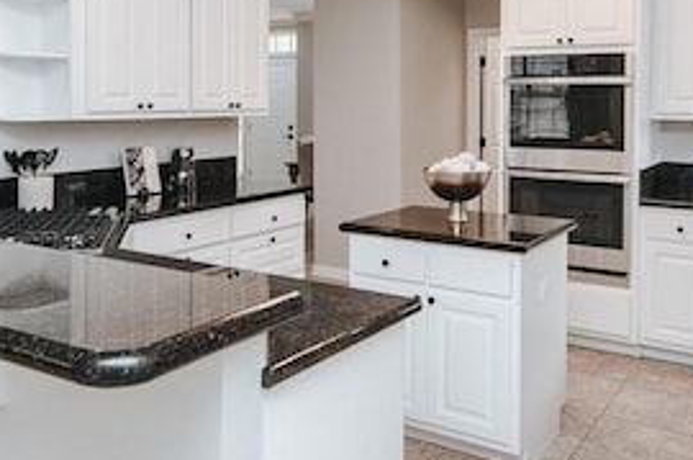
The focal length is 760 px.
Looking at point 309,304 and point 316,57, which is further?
point 316,57

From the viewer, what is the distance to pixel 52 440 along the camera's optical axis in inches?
69.5

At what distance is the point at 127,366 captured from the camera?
1096 millimetres

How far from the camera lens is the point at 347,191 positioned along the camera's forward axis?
6.14m

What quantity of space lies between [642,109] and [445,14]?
2537 mm

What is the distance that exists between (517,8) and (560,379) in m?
2.27

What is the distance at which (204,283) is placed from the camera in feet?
4.96

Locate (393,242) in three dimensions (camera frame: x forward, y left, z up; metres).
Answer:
(3.20, -0.20, -0.04)

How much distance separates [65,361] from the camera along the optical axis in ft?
3.68

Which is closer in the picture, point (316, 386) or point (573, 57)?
point (316, 386)

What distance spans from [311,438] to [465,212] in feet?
6.11

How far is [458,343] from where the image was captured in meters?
3.14

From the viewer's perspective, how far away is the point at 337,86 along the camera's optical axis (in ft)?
19.9

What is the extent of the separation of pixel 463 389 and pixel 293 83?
837 cm

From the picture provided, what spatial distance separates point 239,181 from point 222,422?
3.62 meters

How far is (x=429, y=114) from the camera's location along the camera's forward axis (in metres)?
6.23

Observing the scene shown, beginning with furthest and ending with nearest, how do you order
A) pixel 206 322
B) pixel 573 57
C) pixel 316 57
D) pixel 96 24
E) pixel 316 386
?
pixel 316 57 > pixel 573 57 > pixel 96 24 > pixel 316 386 > pixel 206 322

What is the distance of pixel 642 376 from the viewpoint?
4.22 metres

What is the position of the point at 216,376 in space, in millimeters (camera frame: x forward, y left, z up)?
(1471, 240, -262)

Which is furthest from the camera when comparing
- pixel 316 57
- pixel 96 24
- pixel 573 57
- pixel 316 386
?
pixel 316 57

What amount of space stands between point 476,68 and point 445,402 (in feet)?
13.5

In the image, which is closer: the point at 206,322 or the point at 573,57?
the point at 206,322

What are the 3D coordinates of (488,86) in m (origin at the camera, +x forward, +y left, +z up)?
(6.67, -1.28, 1.31)
